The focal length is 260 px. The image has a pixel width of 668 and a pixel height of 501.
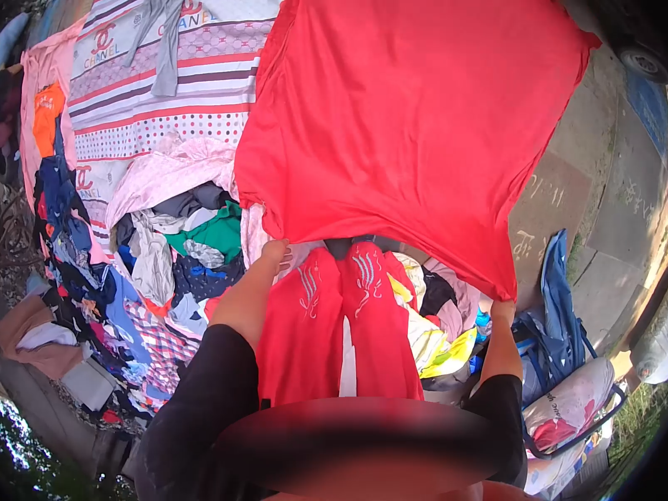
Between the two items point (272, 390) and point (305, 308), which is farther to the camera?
point (305, 308)

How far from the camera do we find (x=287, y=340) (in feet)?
2.48

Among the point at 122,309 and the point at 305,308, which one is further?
the point at 122,309

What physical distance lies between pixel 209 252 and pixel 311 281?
0.38m

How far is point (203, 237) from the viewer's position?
2.775 ft

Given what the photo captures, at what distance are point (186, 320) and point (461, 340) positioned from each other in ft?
4.28

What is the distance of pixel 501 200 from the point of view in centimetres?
88.8

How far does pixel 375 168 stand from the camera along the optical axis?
899 millimetres

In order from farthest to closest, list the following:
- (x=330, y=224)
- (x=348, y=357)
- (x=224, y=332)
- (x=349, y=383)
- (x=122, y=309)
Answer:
(x=122, y=309), (x=330, y=224), (x=348, y=357), (x=349, y=383), (x=224, y=332)

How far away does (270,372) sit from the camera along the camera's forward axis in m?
0.67

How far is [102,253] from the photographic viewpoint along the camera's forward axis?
112.0cm

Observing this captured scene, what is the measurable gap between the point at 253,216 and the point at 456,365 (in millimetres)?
1219

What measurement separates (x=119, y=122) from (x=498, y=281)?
67.34 inches

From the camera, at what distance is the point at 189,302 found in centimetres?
94.4

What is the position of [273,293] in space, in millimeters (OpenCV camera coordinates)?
(-211, 154, 875)

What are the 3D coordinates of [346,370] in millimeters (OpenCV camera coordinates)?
(35, 300, 593)

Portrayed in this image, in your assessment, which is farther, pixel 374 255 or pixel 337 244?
pixel 337 244

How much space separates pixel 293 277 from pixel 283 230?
242 mm

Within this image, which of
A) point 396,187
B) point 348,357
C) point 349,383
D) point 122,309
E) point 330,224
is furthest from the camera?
point 122,309

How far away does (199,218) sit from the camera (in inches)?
32.86

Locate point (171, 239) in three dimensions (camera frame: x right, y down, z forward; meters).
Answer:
(-0.635, -0.038, 0.861)

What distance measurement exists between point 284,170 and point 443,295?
2.794 ft

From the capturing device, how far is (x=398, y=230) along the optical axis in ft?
2.77
